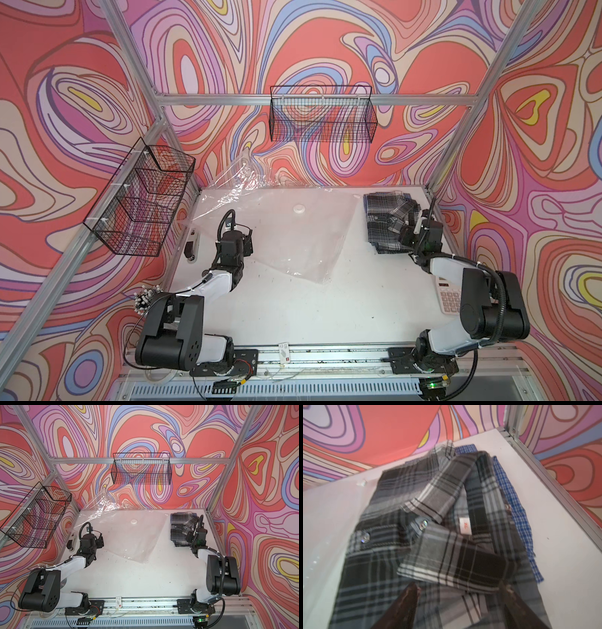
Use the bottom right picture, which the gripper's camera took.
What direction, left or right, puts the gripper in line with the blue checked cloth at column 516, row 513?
right
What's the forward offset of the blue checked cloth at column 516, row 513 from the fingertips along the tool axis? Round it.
11 centimetres
